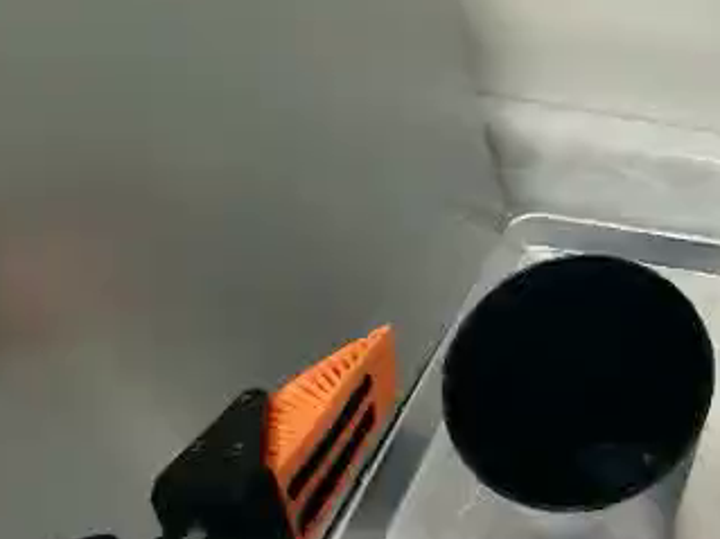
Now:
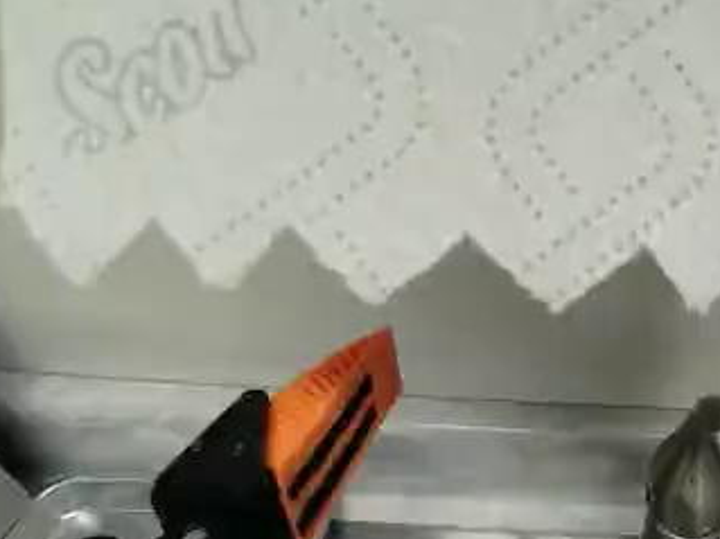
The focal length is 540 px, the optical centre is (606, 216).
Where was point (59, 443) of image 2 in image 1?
[531, 176]
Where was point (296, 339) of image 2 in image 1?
out of view
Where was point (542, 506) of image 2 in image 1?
out of view
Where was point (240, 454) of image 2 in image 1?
on the gripper
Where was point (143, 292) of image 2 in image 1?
out of view
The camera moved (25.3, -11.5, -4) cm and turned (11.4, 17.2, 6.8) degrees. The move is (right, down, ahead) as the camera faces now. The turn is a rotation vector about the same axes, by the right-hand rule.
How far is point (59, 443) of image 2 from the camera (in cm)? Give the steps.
Match in image 1: (531, 176)
Lens distortion: too large to triangulate
Estimated depth ≈ 41.3 cm
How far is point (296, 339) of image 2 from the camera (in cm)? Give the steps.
Match in image 1: out of view, so can't triangulate
Estimated depth ≈ 38.8 cm
